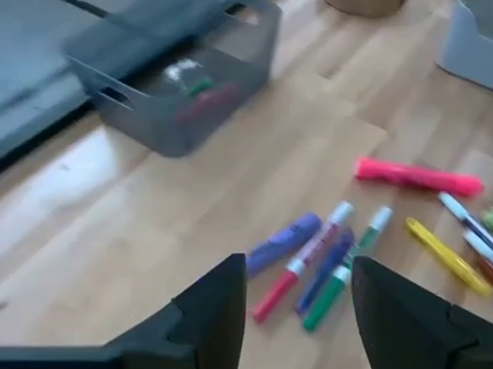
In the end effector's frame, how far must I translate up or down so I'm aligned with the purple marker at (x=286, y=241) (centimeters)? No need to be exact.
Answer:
Down by 7 centimeters
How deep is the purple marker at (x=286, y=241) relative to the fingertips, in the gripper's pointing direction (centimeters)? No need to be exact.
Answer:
Around 18 centimeters
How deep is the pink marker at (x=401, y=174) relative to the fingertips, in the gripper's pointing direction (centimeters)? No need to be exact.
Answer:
Around 25 centimeters
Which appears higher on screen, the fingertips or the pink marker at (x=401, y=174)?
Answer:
The pink marker at (x=401, y=174)
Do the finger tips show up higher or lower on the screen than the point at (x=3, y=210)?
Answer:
Lower
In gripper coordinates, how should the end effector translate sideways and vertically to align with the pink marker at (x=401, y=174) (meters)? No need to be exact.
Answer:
Right by 0.11 meters; down by 0.03 meters
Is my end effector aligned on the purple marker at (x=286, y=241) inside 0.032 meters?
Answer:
No
